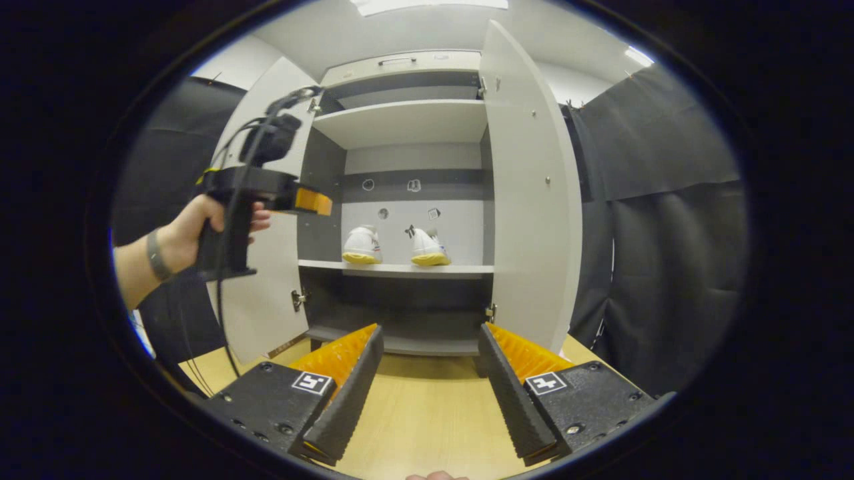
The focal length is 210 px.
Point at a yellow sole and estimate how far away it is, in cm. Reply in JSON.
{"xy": [431, 259], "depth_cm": 41.3}
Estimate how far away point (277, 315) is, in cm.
36.6
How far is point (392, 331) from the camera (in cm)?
51.4
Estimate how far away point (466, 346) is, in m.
0.440
